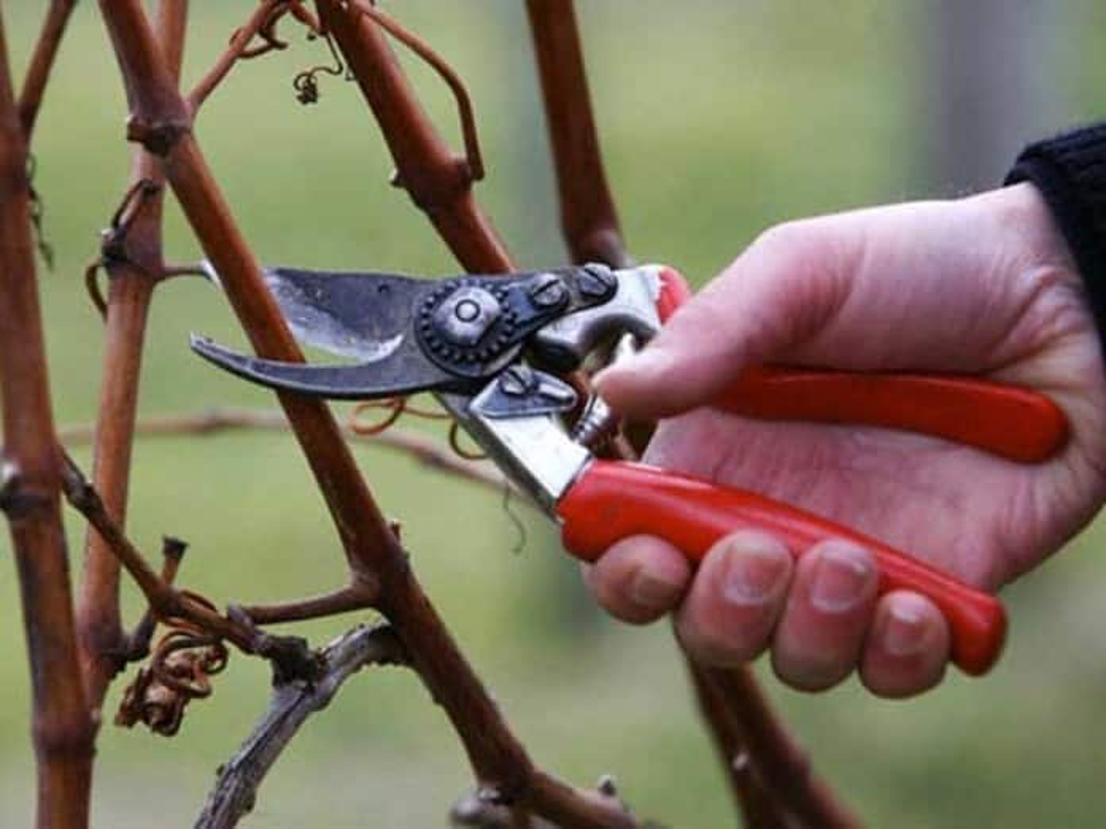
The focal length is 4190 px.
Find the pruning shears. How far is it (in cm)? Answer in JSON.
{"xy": [561, 467], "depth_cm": 101.9}
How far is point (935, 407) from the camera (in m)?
1.089
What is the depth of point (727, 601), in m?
1.013
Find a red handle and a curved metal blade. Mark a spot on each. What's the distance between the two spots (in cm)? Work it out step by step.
Red handle: pixel (736, 508), depth ≈ 101.8 cm
Curved metal blade: pixel (336, 375), depth ≈ 98.7 cm
Offset across the image ≈ 10.1 cm
Depth offset = 101.8 - 98.7 = 3.1 cm
Distance = sqrt(offset across the image^2 + depth offset^2) = sqrt(10.1^2 + 3.1^2) = 10.6 cm
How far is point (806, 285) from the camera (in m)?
1.058
